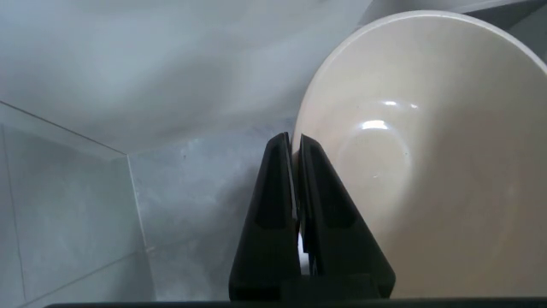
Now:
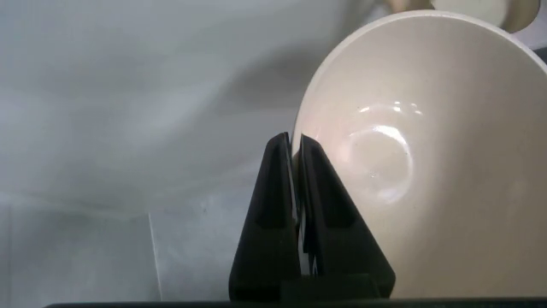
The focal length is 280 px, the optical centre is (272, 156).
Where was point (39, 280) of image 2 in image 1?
[37, 202]
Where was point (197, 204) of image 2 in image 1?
[178, 150]
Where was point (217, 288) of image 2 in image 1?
[198, 230]
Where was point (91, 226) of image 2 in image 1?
[77, 160]
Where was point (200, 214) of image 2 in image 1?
[180, 160]
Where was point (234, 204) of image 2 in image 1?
[214, 152]
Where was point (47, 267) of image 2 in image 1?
[42, 191]
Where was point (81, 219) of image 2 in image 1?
[68, 152]
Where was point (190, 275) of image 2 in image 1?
[171, 217]
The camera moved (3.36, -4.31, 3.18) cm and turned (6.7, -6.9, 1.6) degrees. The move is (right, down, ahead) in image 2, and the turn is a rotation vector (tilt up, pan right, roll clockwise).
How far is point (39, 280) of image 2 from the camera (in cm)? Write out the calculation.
In image 1: (37, 202)
Lens distortion: small
Corrected for the turn = (37, 202) rotated by (-6.7, 6.9, -1.6) degrees = (86, 237)
Disparity in x = 86 - 39 = 47 px
Pixels from centre = 86 - 272 = -186 px
Depth = (focal length * move right - pixels from centre * move ahead) / disparity = (280 * 3.36 - (-186) * 3.18) / 47 = (940.8 - (-591.48)) / 47 = 1532.28 / 47 = 32.6 cm
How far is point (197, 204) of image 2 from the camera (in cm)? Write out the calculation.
In image 1: (178, 150)
Lens distortion: small
Corrected for the turn = (178, 150) rotated by (-6.7, 6.9, -1.6) degrees = (214, 185)
Disparity in y = 185 - 204 = -19 px
Pixels from centre = 185 - 156 = 29 px
Depth = (focal length * move down - pixels from centre * move ahead) / disparity = (280 * (-4.31) - 29 * 3.18) / (-19) = (-1206.8 - 92.22) / (-19) = -1299.02 / (-19) = 68.4 cm
